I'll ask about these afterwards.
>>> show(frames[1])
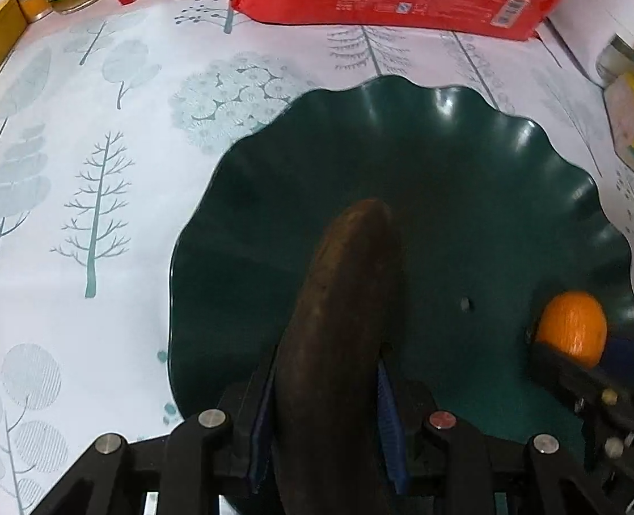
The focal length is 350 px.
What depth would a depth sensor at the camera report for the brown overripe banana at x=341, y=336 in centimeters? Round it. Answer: 10 cm.
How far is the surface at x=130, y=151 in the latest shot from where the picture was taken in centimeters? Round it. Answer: 16 cm.
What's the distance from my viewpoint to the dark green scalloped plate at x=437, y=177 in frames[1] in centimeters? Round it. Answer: 16 cm.
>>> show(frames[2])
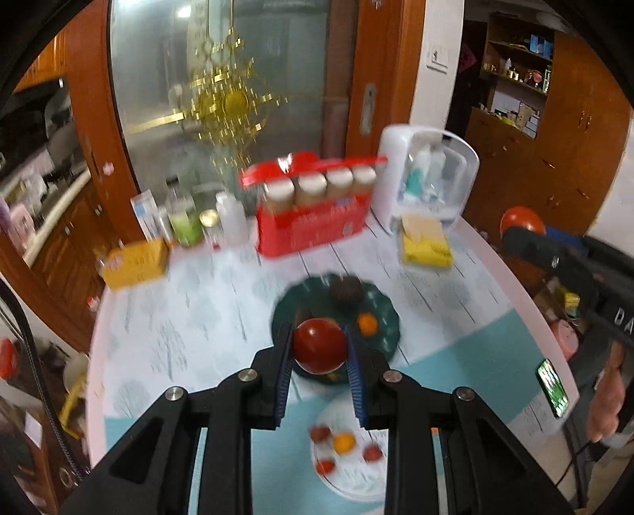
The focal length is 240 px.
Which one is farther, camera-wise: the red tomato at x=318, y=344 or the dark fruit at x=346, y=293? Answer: The dark fruit.
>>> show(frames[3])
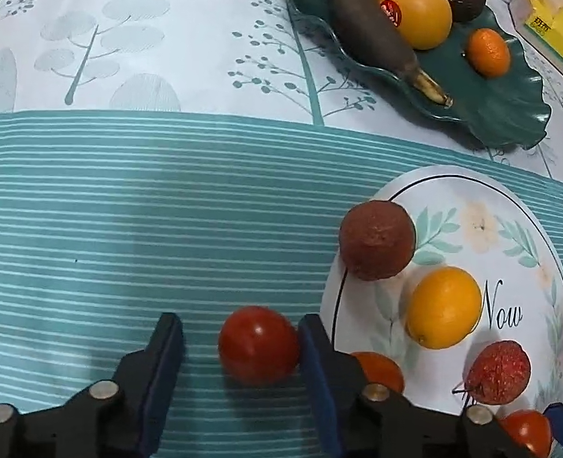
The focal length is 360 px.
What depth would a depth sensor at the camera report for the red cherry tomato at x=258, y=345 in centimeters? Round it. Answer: 11 cm.
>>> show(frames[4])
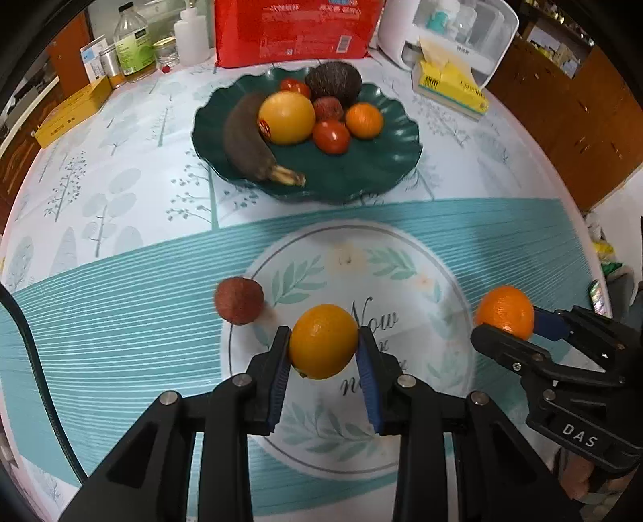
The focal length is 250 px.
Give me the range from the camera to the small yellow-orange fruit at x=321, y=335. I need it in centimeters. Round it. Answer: 10 cm.
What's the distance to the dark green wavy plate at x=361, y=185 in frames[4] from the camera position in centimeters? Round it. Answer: 19 cm.
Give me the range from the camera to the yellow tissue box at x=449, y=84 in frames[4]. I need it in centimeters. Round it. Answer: 27 cm.
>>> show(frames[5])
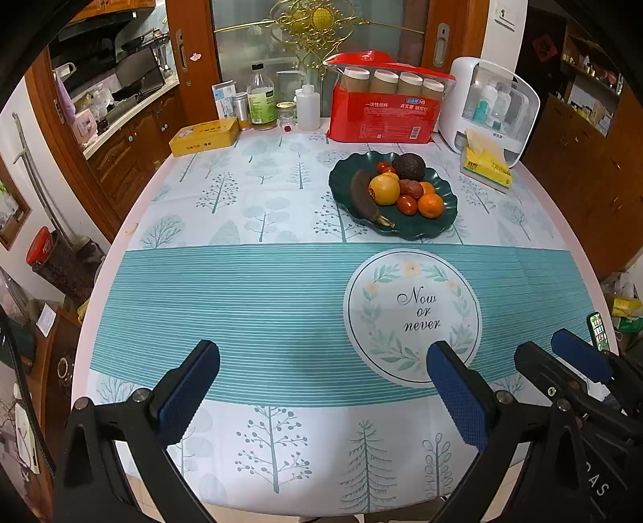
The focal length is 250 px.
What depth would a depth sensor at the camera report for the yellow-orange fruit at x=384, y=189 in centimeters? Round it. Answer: 38 cm.
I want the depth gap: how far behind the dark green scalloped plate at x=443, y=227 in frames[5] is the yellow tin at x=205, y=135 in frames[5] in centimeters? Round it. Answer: 16 cm.
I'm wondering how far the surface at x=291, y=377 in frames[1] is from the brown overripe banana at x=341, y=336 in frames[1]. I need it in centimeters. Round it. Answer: 2 cm.
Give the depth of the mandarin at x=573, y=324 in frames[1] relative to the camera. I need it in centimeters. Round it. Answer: 12 cm.
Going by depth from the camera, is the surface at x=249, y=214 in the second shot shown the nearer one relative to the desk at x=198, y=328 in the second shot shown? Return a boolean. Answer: False
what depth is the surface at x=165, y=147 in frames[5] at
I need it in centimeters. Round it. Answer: 148 cm.
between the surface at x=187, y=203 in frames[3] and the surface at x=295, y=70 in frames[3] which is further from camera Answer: The surface at x=295, y=70 in frames[3].
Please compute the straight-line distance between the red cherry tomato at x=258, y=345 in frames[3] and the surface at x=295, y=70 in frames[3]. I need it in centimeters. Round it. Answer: 15 cm.
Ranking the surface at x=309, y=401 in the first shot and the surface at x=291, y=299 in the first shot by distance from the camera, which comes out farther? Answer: The surface at x=291, y=299 in the first shot.
